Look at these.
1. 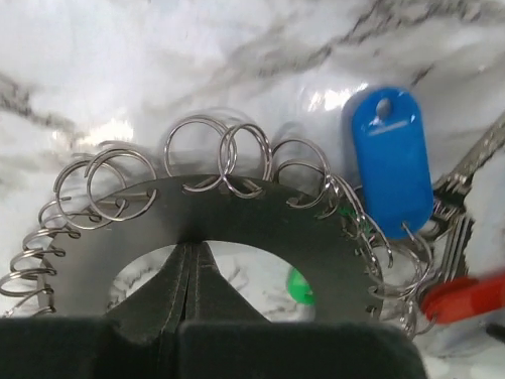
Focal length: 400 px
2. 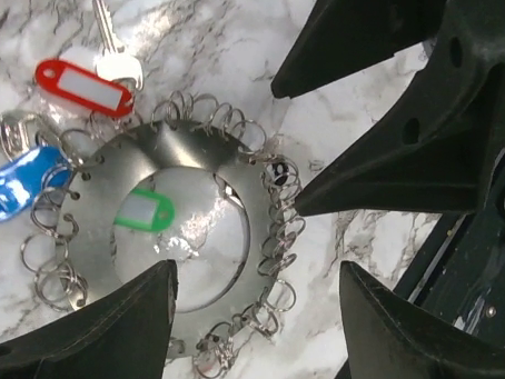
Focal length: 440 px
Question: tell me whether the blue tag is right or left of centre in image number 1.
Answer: Right

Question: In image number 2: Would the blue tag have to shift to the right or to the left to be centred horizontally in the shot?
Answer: Right

